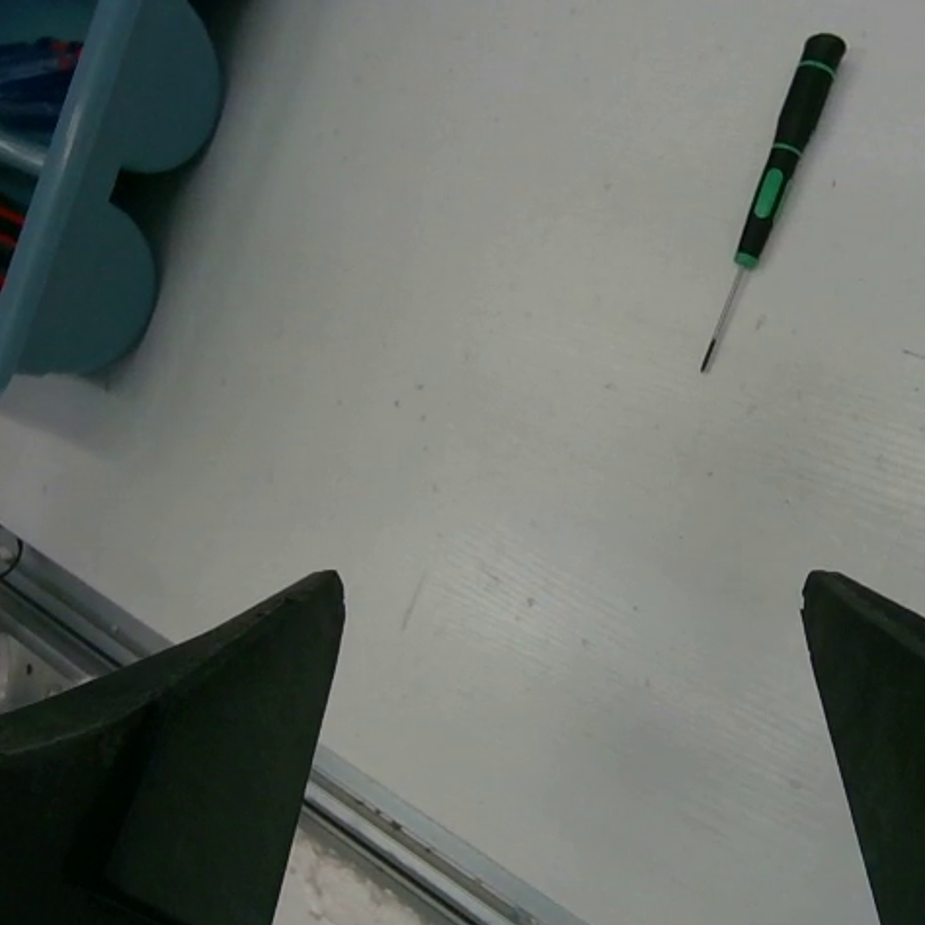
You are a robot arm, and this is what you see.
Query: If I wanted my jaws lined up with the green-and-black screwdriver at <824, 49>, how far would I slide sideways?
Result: Around 4.1 in right.
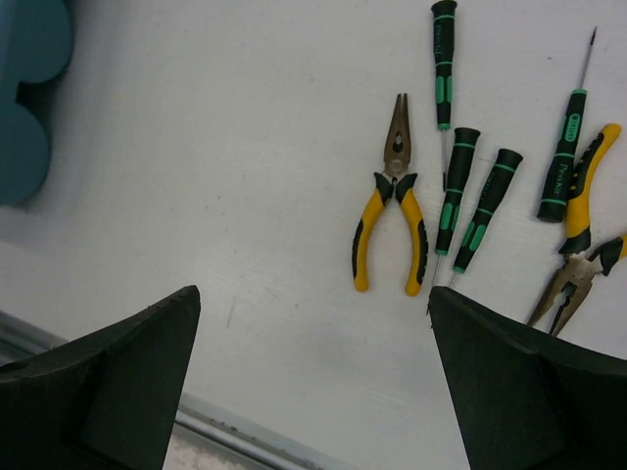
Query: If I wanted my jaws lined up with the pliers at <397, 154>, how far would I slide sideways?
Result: Around 2.6 in right.
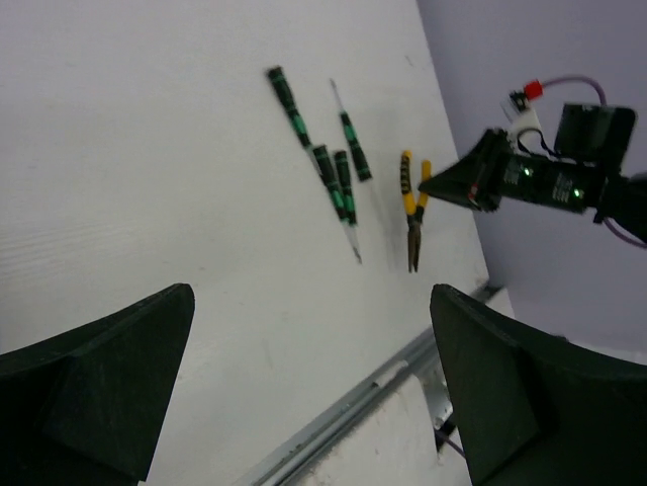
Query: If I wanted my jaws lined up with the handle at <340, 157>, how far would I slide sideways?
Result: Around 0.9 in right.
